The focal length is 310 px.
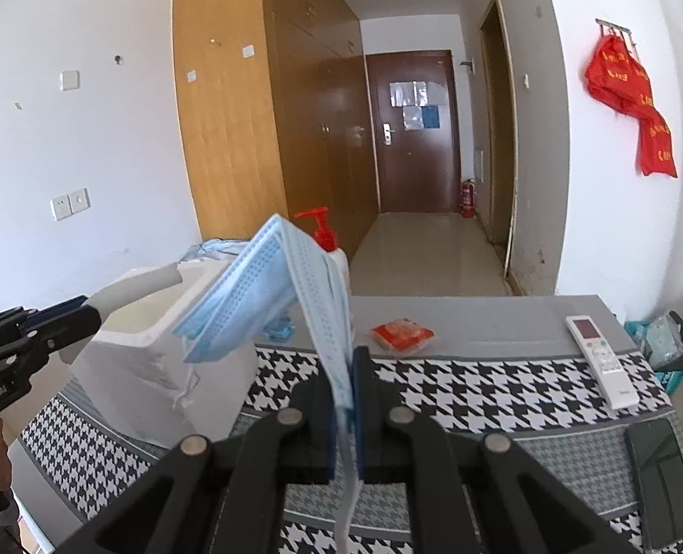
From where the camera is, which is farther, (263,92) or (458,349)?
(263,92)

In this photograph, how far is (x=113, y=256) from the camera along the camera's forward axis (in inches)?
43.24

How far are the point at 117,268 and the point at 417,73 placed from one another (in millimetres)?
3537

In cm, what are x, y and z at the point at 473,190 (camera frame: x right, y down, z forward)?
(153.0, -100.4, 329.4)

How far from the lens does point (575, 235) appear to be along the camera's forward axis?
3.416 ft

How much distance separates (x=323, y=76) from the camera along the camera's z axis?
1824 mm

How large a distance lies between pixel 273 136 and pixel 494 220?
6.813 feet

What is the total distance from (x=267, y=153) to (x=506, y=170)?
6.576 ft

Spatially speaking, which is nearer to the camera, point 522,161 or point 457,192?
point 522,161

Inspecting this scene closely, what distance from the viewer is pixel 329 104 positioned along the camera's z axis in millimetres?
1973

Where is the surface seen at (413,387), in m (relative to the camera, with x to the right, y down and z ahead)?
(0.086, 0.133, 0.352)

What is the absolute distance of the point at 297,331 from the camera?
48.9 centimetres

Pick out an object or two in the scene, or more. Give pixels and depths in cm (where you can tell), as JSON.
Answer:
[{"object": "red snack packet", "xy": [402, 335], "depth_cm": 40.8}, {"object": "dark phone", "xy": [662, 478]}, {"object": "houndstooth table cloth", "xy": [471, 386], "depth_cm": 33.4}, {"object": "folded blue face mask", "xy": [287, 284]}, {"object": "box", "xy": [150, 361], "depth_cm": 21.2}, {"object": "white remote", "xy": [601, 361], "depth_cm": 28.7}]

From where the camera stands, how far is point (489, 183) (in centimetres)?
252.5

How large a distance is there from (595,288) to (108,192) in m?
2.222

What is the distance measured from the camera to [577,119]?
83.7 cm

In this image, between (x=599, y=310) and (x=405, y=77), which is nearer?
(x=599, y=310)

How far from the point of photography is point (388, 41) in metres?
2.891
